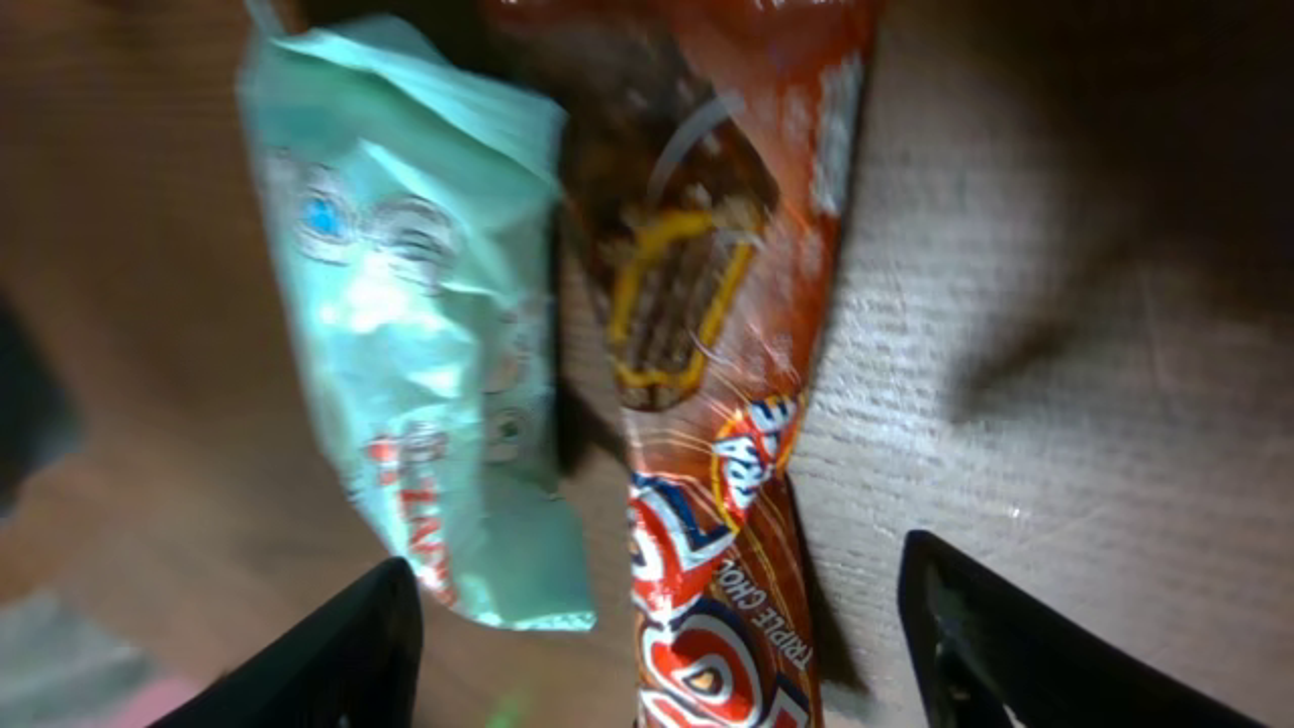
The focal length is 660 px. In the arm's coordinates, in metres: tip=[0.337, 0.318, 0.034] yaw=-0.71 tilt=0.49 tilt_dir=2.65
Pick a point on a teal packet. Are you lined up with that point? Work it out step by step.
Teal packet: pixel (401, 148)
Going straight down, the gripper lands at: (671, 554)
Offset right in the picture ~ -0.037 m
Offset up in the picture ~ 0.059 m
Picture right, in the arm's axes = (cos(yaw), sin(yaw)) = (cos(-0.71), sin(-0.71)) = (0.758, -0.652)
Picture up, in the arm's axes = (-sin(yaw), cos(yaw)) = (0.652, 0.758)
Move = offset right * picture right + offset up * picture up = -0.037 * (0.758, -0.652) + 0.059 * (0.652, 0.758) = (0.010, 0.069) m
New position = tip + move = (0.337, 0.318) + (0.010, 0.069) = (0.347, 0.387) m
Distance to move = sqrt(0.010**2 + 0.069**2) = 0.070 m
Lined up (within 0.02 m)? 0.070 >= 0.02, so no
